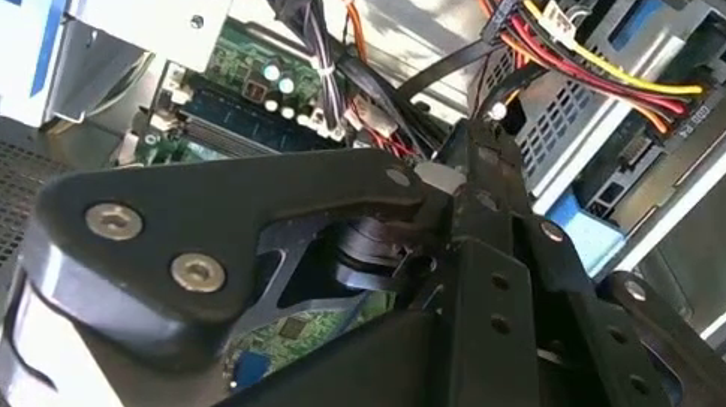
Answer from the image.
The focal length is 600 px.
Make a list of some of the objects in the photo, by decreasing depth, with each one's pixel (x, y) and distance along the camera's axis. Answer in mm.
- green circuit board: [291, 338]; 423 mm
- green circuit board: [175, 147]; 332 mm
- green circuit board: [238, 62]; 305 mm
- white cable connector: [361, 114]; 273 mm
- white cable connector: [553, 18]; 179 mm

